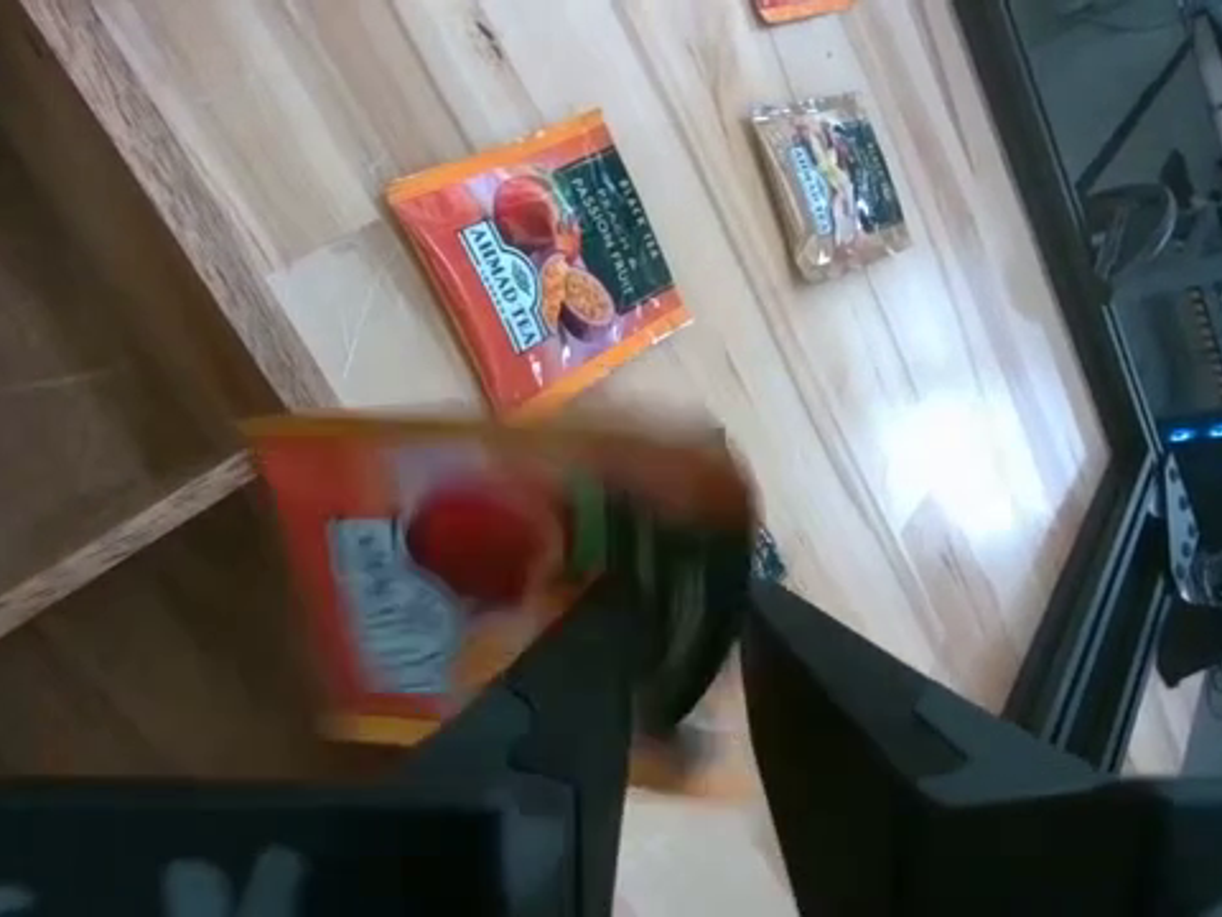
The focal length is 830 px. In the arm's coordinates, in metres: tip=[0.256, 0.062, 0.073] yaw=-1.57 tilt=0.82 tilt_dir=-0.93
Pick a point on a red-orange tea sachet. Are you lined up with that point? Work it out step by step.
Red-orange tea sachet: pixel (454, 587)
Spot straight below the gripper: (685, 600)
Offset right in the image ≈ -0.021 m
Offset up in the image ≈ 0.002 m
Image right, in the arm's axes = (cos(yaw), sin(yaw)) = (cos(-1.57), sin(-1.57)) = (0.001, -1.000)
Image up, in the arm's axes = (-sin(yaw), cos(yaw)) = (1.000, 0.001)
Move = offset right × image right + offset up × image up = -0.021 × (0.001, -1.000) + 0.002 × (1.000, 0.001) = (0.002, 0.021) m
New position = tip + move = (0.256, 0.062) + (0.002, 0.021) = (0.258, 0.083) m
Length of the move = √(0.002² + 0.021²) = 0.021 m
Lined up (within 0.02 m)? 0.021 ≥ 0.02, so no
